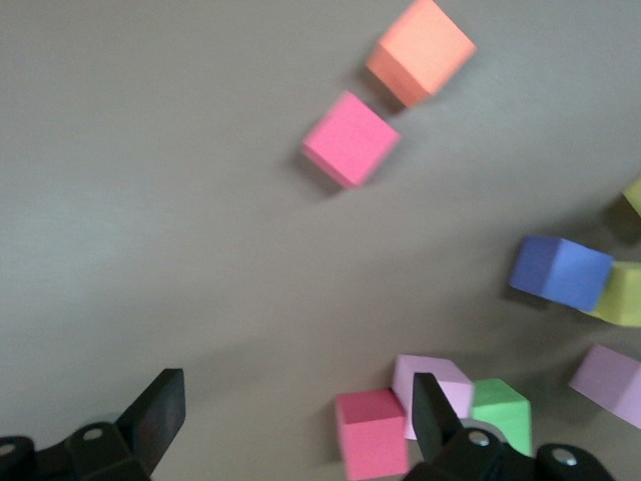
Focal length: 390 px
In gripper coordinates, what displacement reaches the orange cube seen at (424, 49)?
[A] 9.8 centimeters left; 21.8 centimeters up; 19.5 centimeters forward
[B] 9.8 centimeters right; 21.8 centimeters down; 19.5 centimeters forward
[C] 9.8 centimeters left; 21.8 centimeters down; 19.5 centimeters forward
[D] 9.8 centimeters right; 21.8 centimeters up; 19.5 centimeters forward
[D] 9.8 centimeters right; 21.8 centimeters up; 19.5 centimeters forward
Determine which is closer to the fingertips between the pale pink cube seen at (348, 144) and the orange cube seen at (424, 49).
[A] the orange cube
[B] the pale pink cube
[B] the pale pink cube
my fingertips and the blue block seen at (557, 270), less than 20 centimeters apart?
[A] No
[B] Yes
[A] No
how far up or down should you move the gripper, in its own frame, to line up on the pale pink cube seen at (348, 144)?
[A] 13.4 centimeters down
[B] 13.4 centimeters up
[B] 13.4 centimeters up
